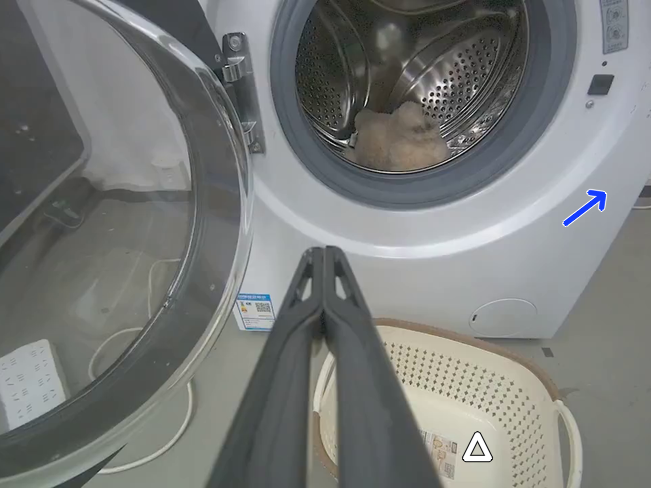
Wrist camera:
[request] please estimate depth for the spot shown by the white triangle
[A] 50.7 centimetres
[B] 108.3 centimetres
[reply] A
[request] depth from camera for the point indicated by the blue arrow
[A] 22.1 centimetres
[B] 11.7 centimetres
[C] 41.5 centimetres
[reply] C
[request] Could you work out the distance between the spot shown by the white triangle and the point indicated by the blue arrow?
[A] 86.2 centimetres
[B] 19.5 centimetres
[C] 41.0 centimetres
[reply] C
